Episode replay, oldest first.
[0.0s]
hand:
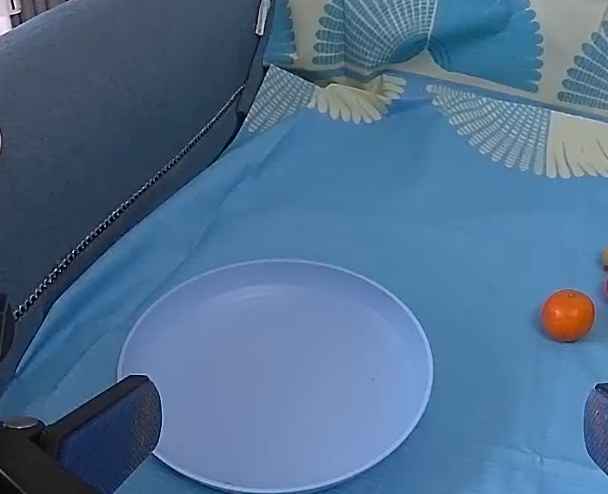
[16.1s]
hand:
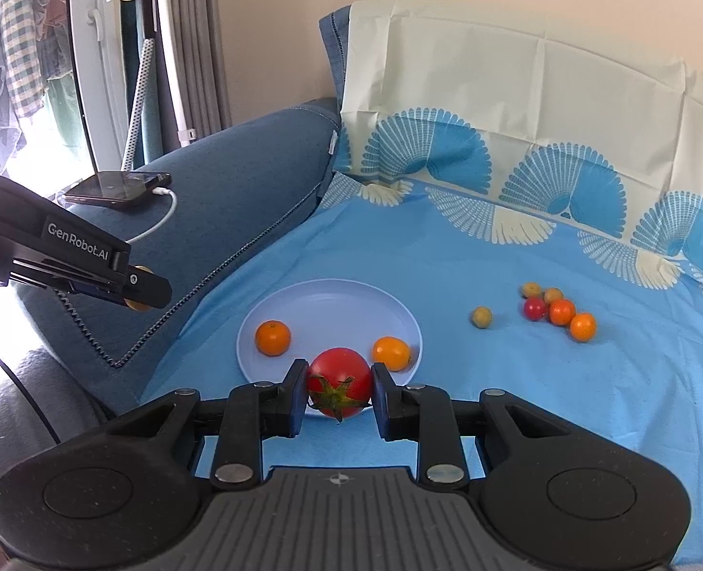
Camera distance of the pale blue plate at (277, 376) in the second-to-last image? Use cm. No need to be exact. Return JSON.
{"answer_cm": 41}

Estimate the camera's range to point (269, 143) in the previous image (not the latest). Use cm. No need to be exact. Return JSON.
{"answer_cm": 62}

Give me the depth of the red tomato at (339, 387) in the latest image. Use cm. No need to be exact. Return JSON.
{"answer_cm": 12}

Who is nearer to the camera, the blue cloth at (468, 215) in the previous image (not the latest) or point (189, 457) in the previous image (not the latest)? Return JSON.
{"answer": "point (189, 457) in the previous image (not the latest)"}

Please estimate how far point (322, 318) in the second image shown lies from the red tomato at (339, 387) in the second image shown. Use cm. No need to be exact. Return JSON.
{"answer_cm": 30}

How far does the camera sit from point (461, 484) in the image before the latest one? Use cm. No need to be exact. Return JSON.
{"answer_cm": 34}

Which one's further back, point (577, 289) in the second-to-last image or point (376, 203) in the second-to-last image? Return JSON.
{"answer": "point (376, 203) in the second-to-last image"}

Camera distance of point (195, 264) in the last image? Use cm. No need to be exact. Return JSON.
{"answer_cm": 40}

